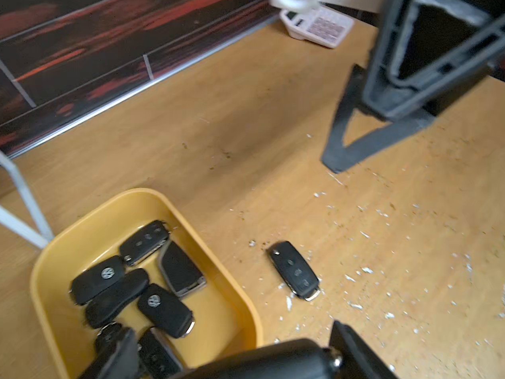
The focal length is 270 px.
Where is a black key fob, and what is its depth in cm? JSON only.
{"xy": [160, 305], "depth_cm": 30.4}
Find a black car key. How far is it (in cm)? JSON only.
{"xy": [152, 236], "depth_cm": 35.1}
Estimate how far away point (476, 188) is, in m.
0.380
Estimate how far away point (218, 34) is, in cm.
64.2
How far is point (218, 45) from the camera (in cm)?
61.7
